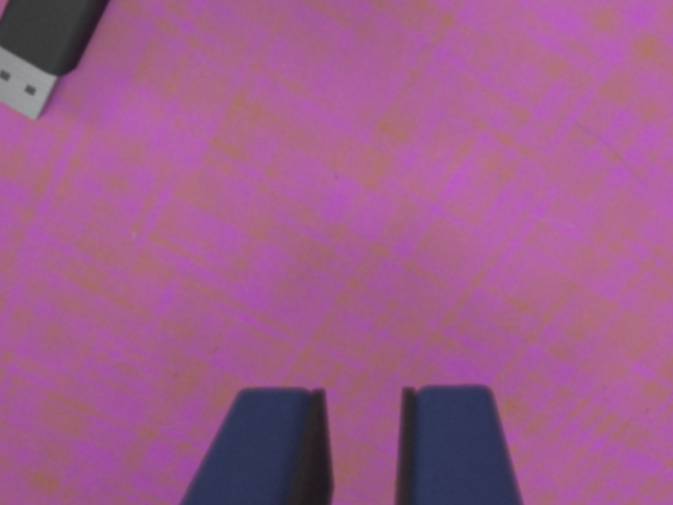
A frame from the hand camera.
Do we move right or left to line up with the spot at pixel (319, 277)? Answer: left
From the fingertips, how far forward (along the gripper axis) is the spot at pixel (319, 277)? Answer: 0.080 m
